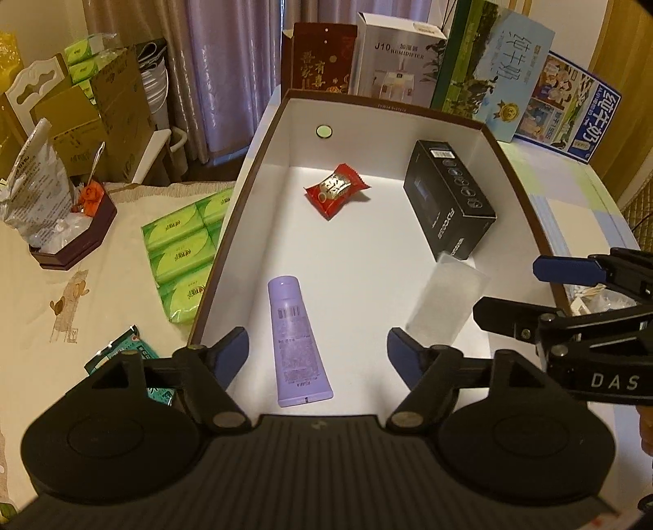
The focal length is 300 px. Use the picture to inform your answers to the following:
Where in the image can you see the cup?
[447,299]

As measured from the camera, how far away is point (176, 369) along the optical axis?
0.09 meters

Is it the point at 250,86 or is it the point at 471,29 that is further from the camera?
the point at 250,86

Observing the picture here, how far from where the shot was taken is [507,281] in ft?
0.83

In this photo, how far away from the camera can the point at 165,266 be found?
20.36 inches

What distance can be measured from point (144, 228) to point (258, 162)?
461mm

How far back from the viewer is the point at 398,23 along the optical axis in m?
0.36

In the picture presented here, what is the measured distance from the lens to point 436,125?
0.32 m

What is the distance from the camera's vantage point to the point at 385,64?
407 mm

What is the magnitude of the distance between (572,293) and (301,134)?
1.382 ft

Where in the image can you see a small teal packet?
(137, 345)

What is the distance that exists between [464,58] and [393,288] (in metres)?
0.40

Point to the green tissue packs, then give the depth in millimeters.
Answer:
(183, 253), 533 millimeters

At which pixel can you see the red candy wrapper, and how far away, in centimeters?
(336, 189), 34.5 centimeters

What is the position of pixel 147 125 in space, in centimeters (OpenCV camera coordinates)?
(-68.9, -53.7, 99.8)

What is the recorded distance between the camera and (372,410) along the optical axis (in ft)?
0.77

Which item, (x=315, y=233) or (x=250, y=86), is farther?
(x=250, y=86)

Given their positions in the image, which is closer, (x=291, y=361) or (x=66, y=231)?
(x=291, y=361)

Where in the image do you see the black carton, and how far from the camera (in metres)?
[449, 203], 0.284 metres

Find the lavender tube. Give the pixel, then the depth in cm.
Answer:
(295,336), 24.9 cm

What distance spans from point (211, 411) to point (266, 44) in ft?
4.96

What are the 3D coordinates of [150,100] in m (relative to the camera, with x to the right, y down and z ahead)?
(-0.710, -0.669, 1.010)

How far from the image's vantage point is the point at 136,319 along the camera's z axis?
21.28 inches
